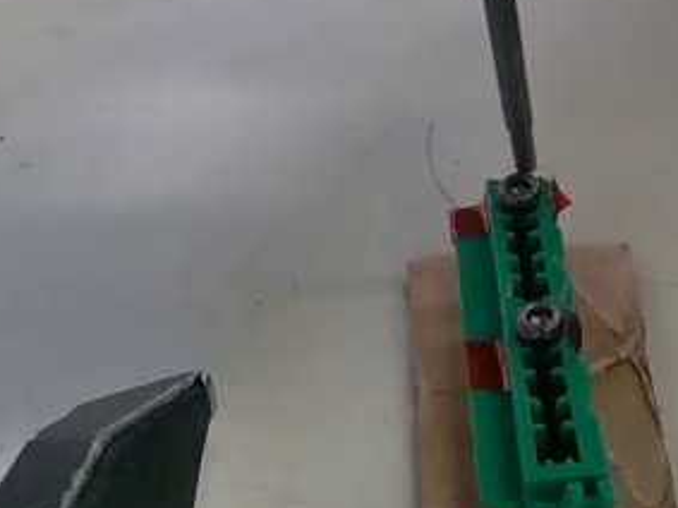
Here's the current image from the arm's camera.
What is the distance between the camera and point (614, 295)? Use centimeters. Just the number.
11.6

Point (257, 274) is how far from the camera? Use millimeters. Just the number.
132

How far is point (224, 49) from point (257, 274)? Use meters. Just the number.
0.057

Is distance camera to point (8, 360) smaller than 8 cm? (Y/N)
N

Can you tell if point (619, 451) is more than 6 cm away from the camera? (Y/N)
Y

